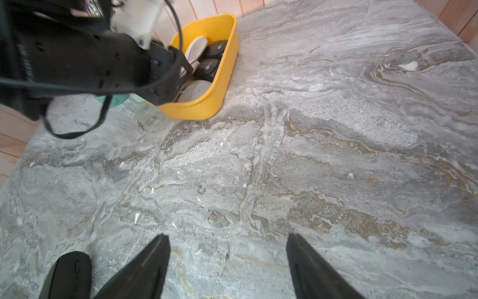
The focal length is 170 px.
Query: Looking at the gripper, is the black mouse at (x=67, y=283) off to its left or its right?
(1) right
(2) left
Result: (2) left
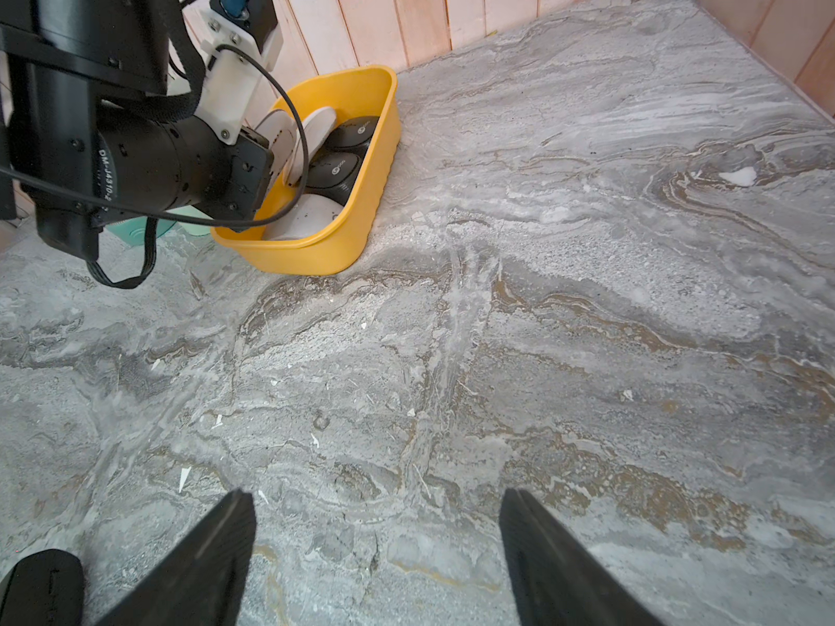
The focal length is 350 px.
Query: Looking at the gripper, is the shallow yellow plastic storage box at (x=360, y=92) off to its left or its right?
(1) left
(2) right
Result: (1) left
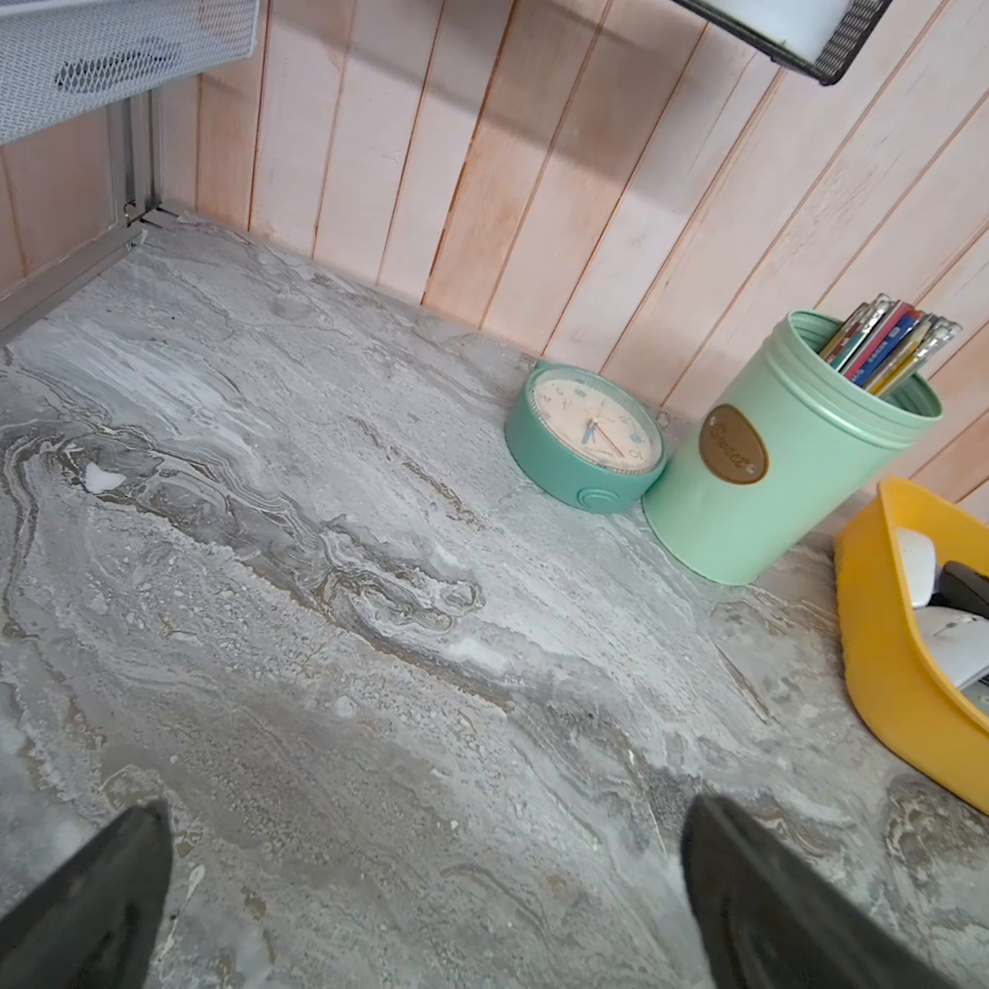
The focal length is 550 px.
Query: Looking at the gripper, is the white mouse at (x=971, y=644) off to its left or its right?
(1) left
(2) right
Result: (2) right
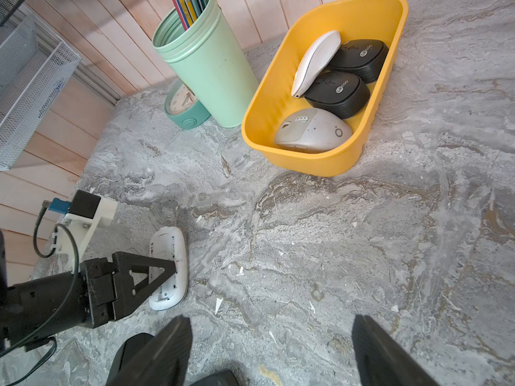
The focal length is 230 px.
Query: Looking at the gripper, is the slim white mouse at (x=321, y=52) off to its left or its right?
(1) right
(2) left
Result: (1) right
